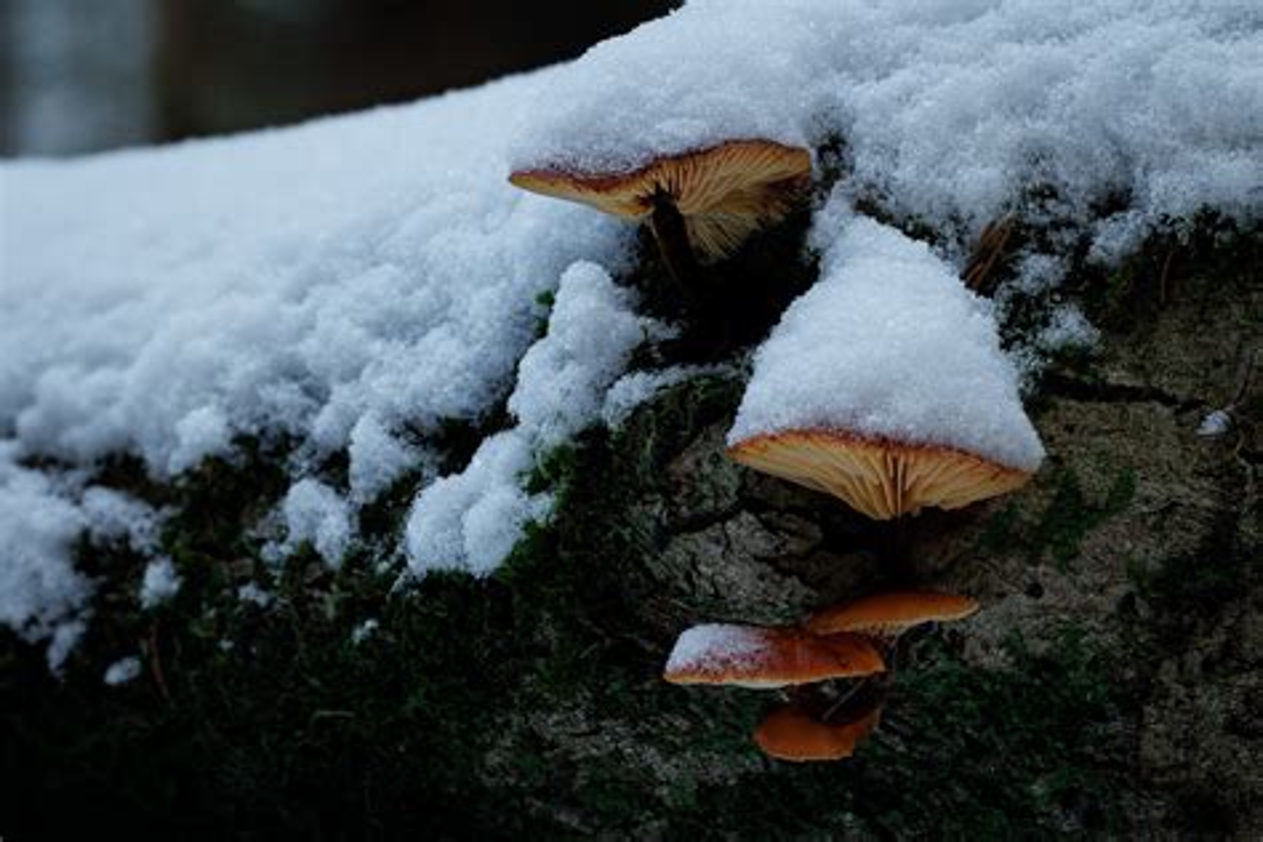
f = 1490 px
What's the camera depth reading for the pale mushroom cap at pixel (877, 470) in mm? -> 227
